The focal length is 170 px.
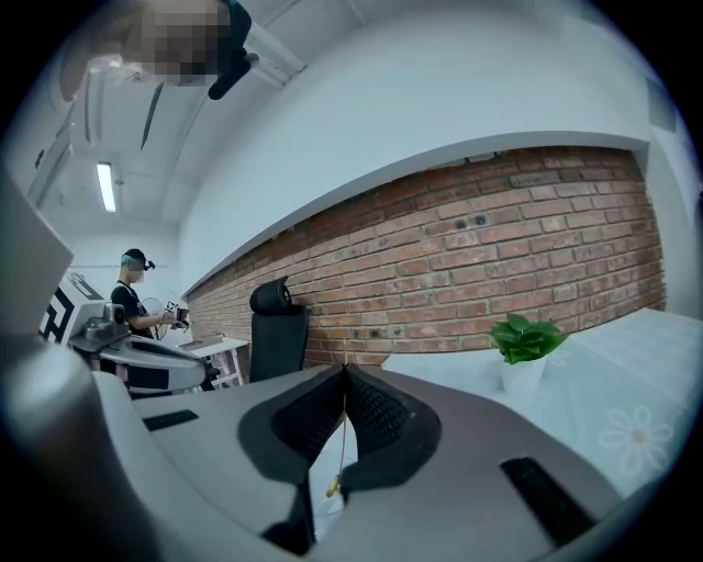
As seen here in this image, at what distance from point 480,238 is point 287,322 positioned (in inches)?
31.97

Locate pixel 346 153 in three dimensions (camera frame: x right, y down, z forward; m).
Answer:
(-0.016, -0.494, 0.550)

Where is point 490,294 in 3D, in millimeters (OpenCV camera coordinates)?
(461, 46, 453)

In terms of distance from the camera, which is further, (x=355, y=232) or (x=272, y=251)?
(x=272, y=251)

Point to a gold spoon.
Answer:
[334, 484]

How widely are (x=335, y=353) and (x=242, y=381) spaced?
920 mm

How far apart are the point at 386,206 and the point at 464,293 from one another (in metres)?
0.43

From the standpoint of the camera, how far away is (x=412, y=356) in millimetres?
567

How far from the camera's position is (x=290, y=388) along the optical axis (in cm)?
7.7

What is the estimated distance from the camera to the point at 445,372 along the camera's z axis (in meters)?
0.41

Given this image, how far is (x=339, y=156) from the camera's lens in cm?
56.5

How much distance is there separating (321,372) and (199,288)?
2812 millimetres

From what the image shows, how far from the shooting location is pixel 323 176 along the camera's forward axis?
0.60 m

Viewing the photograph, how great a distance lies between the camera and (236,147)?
1088 millimetres

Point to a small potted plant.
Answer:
[525, 340]

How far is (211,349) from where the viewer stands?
3.147 feet

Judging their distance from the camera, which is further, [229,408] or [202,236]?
[202,236]

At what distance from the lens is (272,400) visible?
0.06 m

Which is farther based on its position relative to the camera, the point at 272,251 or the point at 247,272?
the point at 247,272
